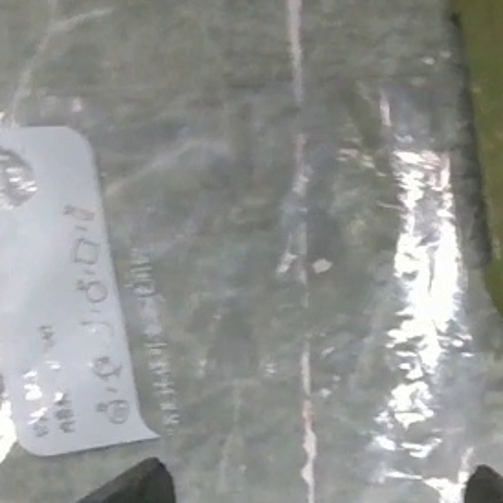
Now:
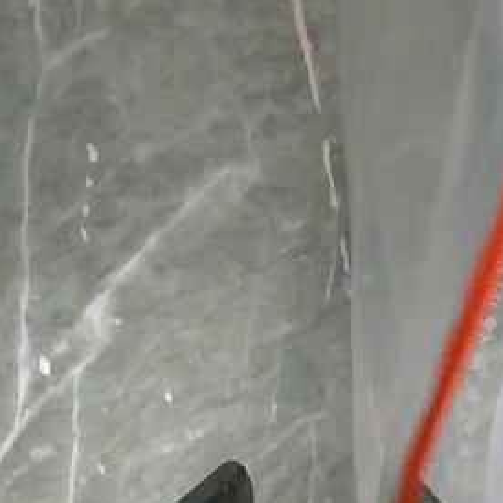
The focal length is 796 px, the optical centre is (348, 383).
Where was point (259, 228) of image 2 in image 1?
[220, 197]
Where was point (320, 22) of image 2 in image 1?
[314, 33]
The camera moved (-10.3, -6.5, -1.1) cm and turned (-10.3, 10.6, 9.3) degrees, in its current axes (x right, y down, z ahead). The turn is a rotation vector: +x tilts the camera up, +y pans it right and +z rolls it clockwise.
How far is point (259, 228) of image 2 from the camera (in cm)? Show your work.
Same point in image 1: (220, 197)
Lens distortion: small
Without the rotation = (220, 197) rotated by (10.3, -10.6, -9.3) degrees = (5, 62)
Shift in x = 5 - 259 = -254 px
Pixels from centre = 5 - 348 = -343 px
Depth = (focal length * move right - pixels from centre * move ahead) / shift = (796 * (-10.3) - (-343) * (-1.1)) / (-254) = (-8198.8 - 377.3) / (-254) = -8576.1 / (-254) = 33.8 cm
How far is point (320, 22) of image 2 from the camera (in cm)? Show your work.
Same point in image 1: (314, 33)
Lens distortion: small
Without the rotation = (314, 33) rotated by (10.3, -10.6, -9.3) degrees = (74, -146)
Shift in x = 74 - 320 = -246 px
Pixels from centre = 74 - 348 = -274 px
Depth = (focal length * move right - pixels from centre * move ahead) / shift = (796 * (-10.3) - (-274) * (-1.1)) / (-246) = (-8198.8 - 301.4) / (-246) = -8500.2 / (-246) = 34.6 cm
